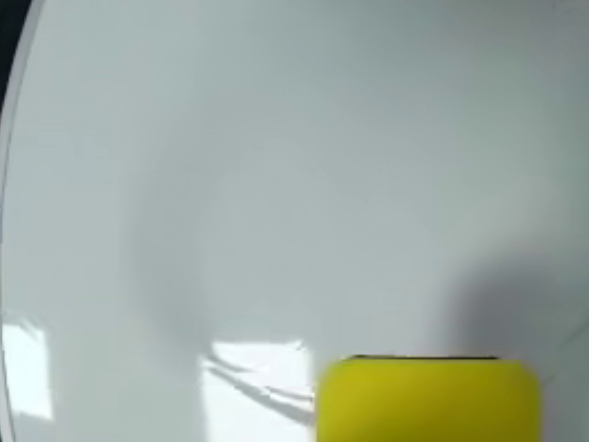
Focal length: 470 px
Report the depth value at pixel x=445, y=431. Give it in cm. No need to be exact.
8
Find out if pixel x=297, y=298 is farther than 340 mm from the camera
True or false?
false
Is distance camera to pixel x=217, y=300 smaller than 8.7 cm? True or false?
false
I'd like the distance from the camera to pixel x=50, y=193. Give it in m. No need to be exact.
0.25
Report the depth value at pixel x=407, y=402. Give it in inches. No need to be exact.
3
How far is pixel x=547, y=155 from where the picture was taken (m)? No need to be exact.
0.17
